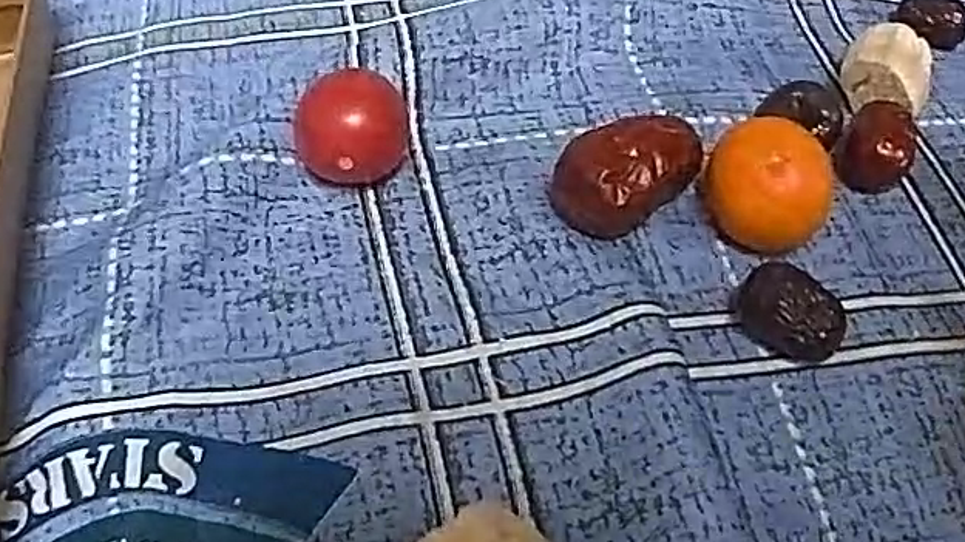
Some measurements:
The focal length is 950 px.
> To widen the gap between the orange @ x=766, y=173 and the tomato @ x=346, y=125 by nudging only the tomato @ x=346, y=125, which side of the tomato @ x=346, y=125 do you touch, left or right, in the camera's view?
right
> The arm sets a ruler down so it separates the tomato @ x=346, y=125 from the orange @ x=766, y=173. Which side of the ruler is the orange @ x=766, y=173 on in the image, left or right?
right
